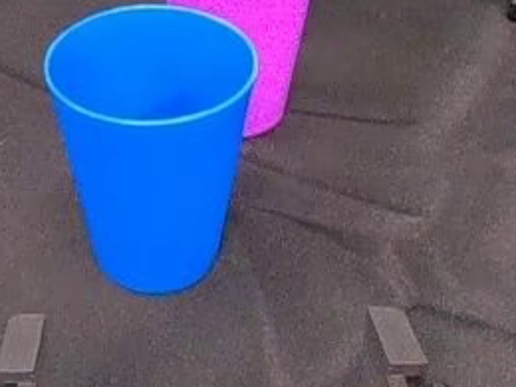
gripper aperture needed for the blue cup at (151,82) (meters)? Digits only. -> 0.053
What's your best estimate of how long the blue cup at (151,82) is (meters)? Digits only. -> 0.093
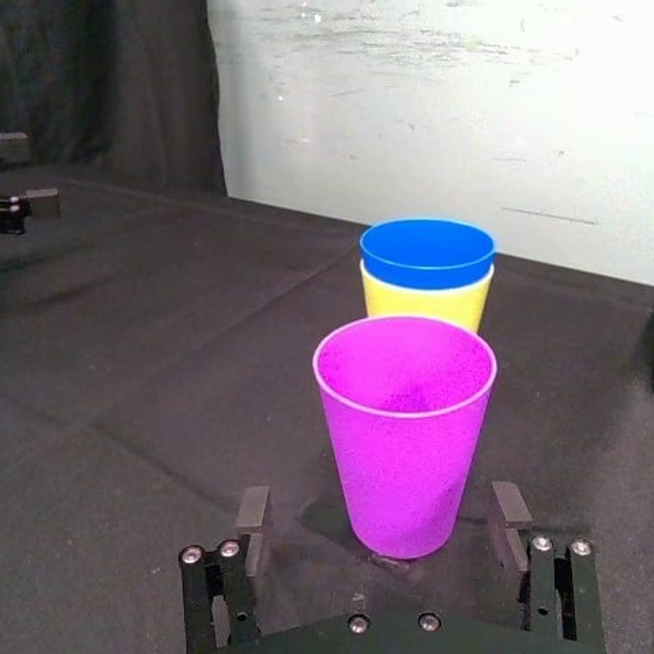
gripper aperture needed for the purple cup at (405,382) (meters)? Digits only. -> 0.052
What's your best estimate of how long the purple cup at (405,382) is (meters)? Digits only. -> 0.091
